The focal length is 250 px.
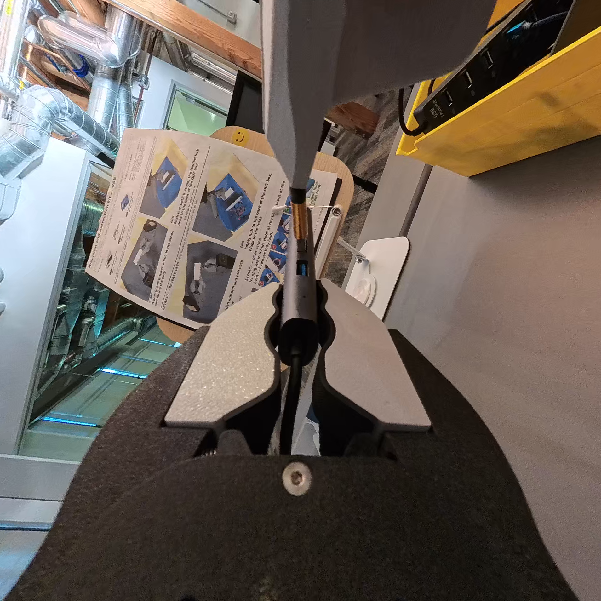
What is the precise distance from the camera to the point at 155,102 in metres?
3.326

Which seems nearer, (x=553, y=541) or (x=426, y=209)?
(x=553, y=541)

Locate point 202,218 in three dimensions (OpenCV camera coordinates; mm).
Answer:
(-148, -124, 387)

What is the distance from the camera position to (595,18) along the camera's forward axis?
0.598 ft

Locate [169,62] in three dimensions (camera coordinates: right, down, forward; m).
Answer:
(-1.841, -3.351, 3.605)

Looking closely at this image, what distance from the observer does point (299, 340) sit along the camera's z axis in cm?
9.5

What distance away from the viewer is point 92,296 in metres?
3.744

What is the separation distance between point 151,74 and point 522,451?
4.755 m

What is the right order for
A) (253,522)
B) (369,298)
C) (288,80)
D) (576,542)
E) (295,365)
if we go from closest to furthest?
1. (253,522)
2. (288,80)
3. (295,365)
4. (576,542)
5. (369,298)

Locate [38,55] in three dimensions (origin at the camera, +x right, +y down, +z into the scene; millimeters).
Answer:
(-2639, -2474, 2589)

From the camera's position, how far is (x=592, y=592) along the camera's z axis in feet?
0.478

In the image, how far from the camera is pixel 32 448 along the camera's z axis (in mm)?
2589

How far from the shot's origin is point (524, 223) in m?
0.247

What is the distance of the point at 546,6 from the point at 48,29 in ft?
12.032

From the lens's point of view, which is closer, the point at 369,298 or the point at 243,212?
the point at 243,212

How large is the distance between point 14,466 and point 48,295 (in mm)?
1603

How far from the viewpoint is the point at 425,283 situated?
1.134ft

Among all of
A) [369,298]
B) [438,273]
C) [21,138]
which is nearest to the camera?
[438,273]

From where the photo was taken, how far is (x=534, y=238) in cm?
23.3

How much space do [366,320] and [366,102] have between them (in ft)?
13.611

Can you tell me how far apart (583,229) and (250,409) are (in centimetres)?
28.8

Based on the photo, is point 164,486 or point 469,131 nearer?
point 164,486

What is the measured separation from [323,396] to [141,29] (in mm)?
3849
